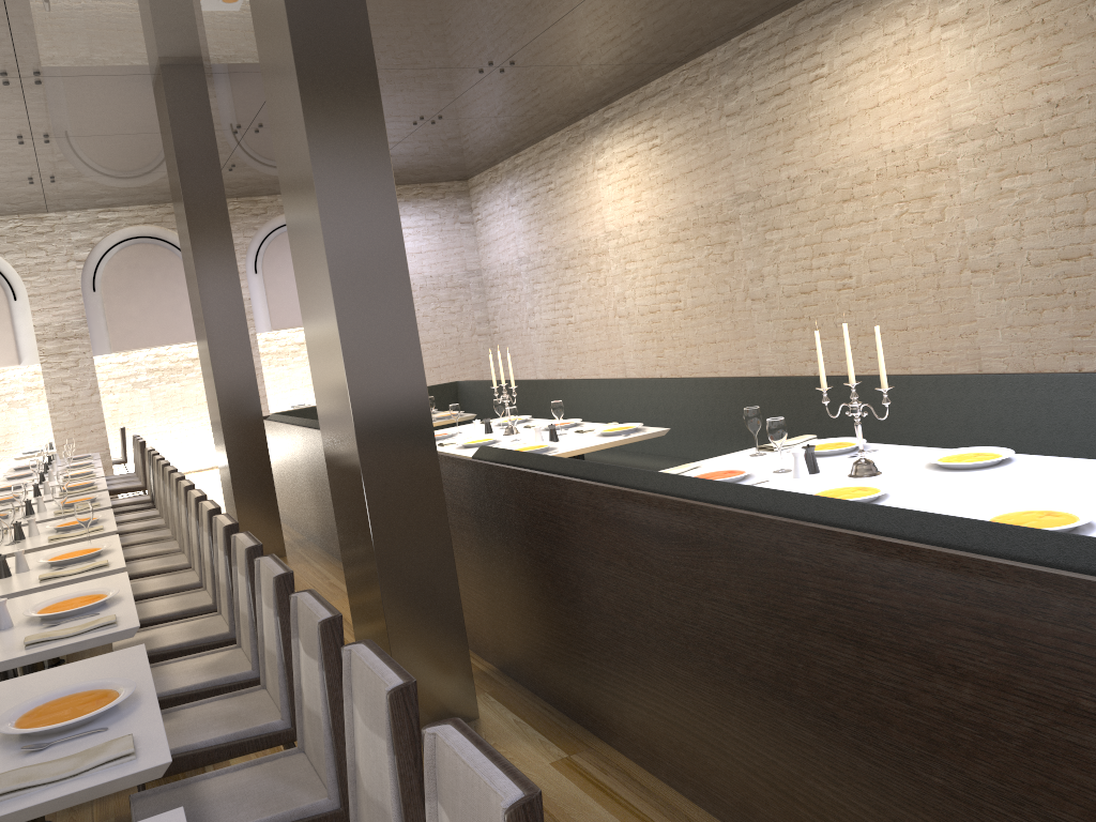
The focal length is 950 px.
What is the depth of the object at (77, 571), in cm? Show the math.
Endpoints: (38, 578), (109, 562)
True size ≈ 31.7 cm
Size in pixels = √((109 - 38)² + (578 - 562)²) = 73 px
Depth = focal length · true size / size in pixels = 950 · 31.7 / 73 = 412.5 cm
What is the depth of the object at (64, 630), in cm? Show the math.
Endpoints: (23, 641), (116, 618)
True size ≈ 32.0 cm
Size in pixels = √((116 - 23)² + (641 - 618)²) = 96 px
Depth = focal length · true size / size in pixels = 950 · 32.0 / 96 = 316.7 cm
